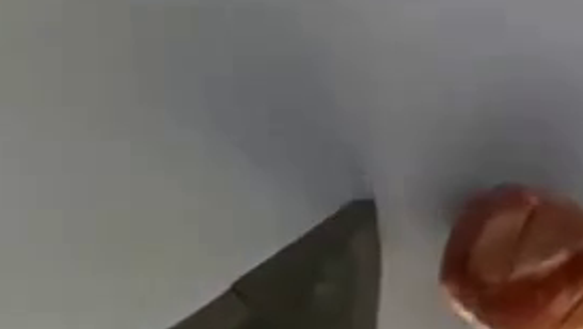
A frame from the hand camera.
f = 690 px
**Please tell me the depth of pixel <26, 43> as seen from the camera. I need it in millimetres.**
approx. 102 mm

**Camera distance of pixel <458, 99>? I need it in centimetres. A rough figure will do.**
approx. 11 cm

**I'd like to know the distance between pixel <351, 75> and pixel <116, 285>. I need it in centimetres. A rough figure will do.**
approx. 5 cm

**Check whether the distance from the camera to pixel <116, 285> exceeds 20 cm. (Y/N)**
N

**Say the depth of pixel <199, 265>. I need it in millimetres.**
approx. 113 mm

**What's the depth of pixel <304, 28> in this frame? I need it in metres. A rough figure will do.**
approx. 0.10 m

